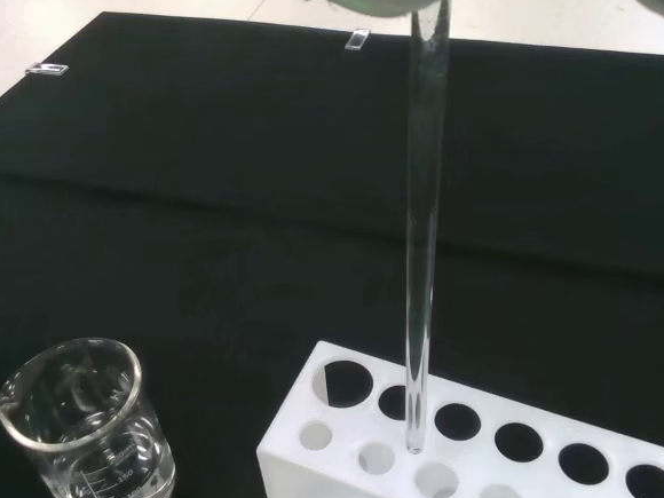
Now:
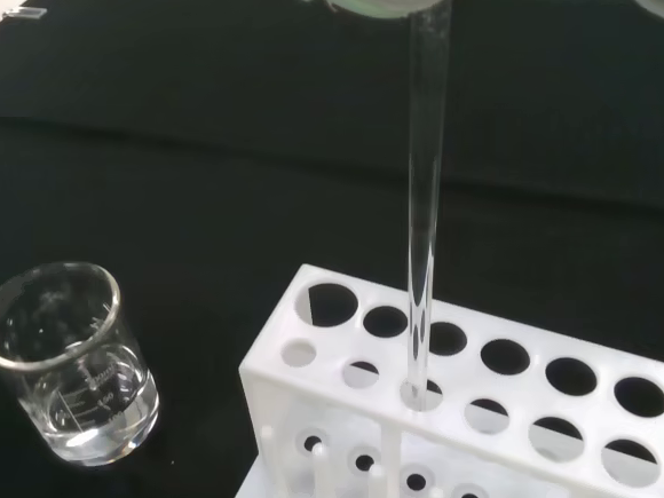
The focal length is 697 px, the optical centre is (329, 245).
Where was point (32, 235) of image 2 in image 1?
[52, 296]
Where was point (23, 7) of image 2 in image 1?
[45, 64]
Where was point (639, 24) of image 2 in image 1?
[646, 86]
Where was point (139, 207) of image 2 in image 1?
[156, 269]
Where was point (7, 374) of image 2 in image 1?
[31, 454]
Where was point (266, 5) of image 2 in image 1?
[280, 63]
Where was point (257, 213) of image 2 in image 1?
[271, 276]
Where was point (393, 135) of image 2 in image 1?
[405, 197]
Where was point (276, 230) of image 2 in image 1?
[290, 294]
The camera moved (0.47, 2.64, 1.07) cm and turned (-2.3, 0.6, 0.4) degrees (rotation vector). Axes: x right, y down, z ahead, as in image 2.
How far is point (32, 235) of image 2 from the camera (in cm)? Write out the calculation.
In image 1: (52, 296)
Lens distortion: small
Corrected for the turn = (52, 296) rotated by (2.3, -0.6, -0.4) degrees = (44, 270)
Parallax in y = 270 − 235 = 35 px
Pixels from centre = 270 − 245 = 25 px
Depth = (focal length × move down − pixels from centre × move ahead) / parallax = (697 × 2.64 − 25 × 1.07) / 35 = (1840.08 − 26.75) / 35 = 1813.33 / 35 = 51.8 cm
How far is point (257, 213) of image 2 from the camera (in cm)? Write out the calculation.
In image 1: (271, 276)
Lens distortion: small
Corrected for the turn = (271, 276) rotated by (2.3, -0.6, -0.4) degrees = (264, 248)
Parallax in y = 248 − 213 = 35 px
Pixels from centre = 248 − 245 = 3 px
Depth = (focal length × move down − pixels from centre × move ahead) / parallax = (697 × 2.64 − 3 × 1.07) / 35 = (1840.08 − 3.21) / 35 = 1836.87 / 35 = 52.5 cm
